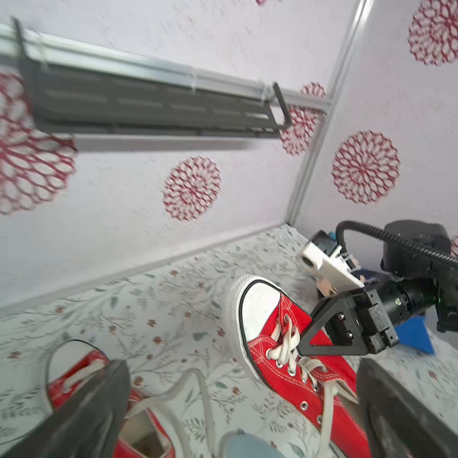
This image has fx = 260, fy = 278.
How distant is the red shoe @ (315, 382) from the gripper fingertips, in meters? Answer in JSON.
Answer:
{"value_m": 0.190}
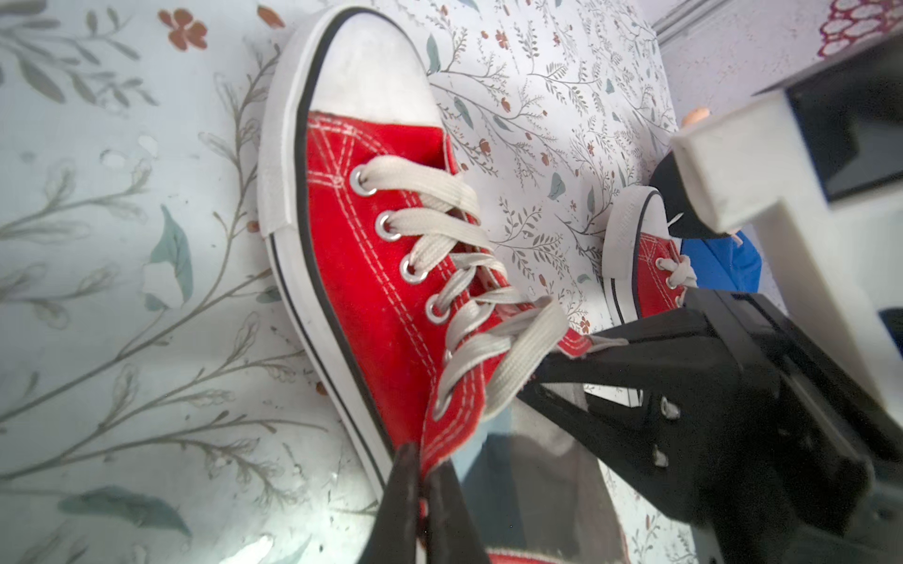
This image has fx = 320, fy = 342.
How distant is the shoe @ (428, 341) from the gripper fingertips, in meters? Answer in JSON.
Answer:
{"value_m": 0.038}
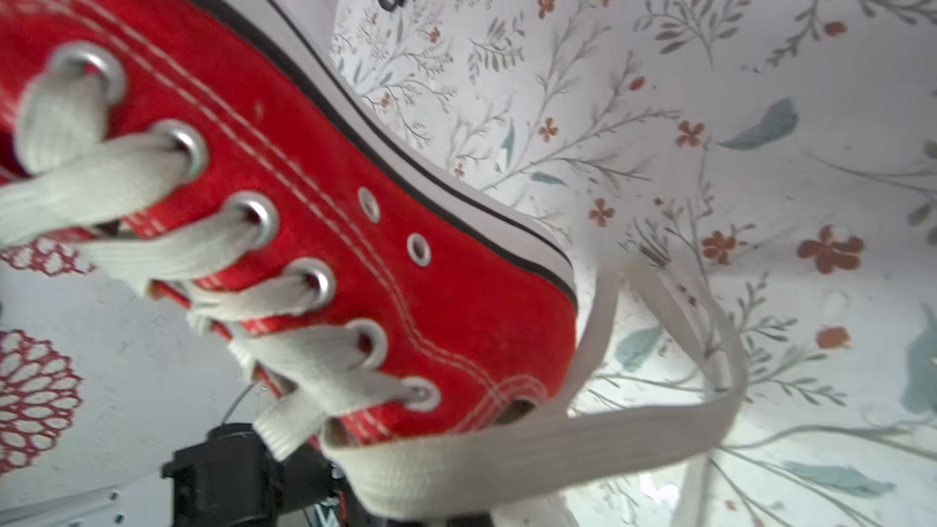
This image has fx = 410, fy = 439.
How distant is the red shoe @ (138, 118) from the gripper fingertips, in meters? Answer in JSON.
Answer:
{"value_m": 0.087}
